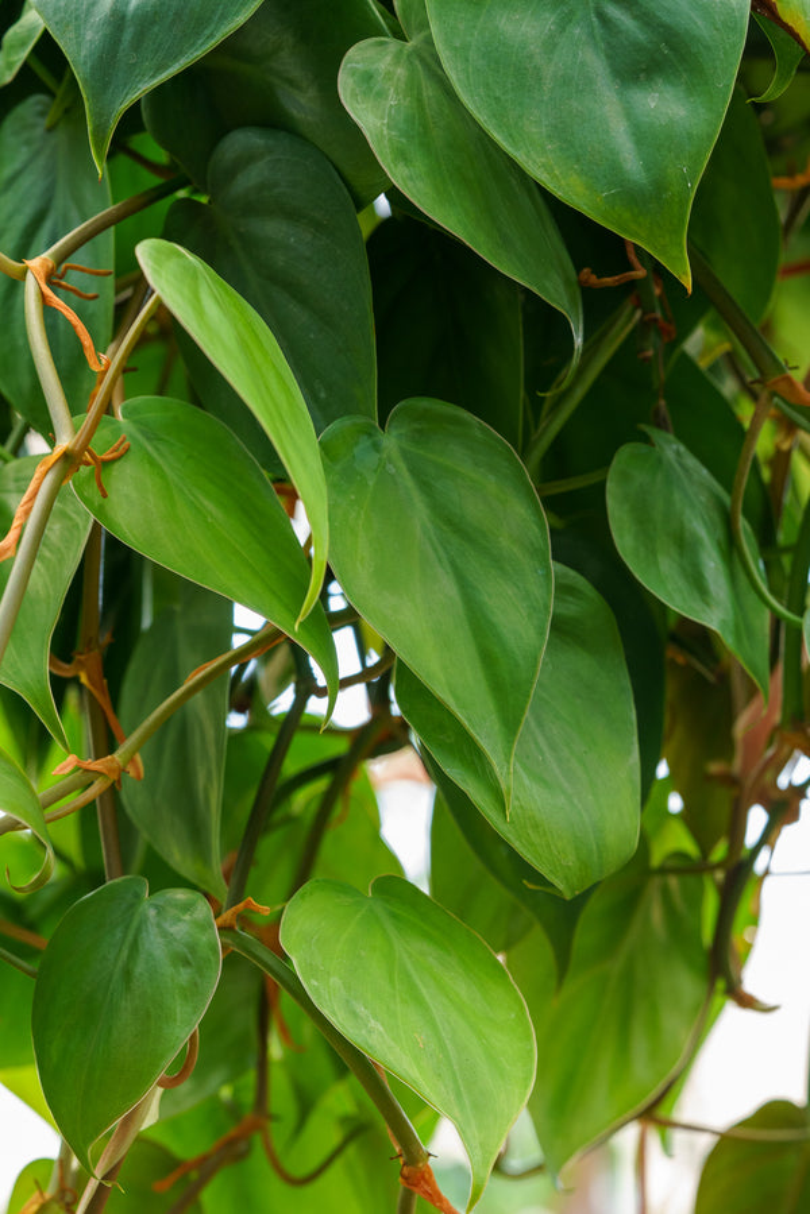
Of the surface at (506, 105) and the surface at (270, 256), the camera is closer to the surface at (506, 105).
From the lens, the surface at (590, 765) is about 17.2 in away.
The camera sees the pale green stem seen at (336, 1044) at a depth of 17.0 in.
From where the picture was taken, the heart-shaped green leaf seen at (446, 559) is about 16.3 in away.
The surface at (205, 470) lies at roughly 16.4 in from the camera.
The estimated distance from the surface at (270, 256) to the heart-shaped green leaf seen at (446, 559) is 4.2 in.
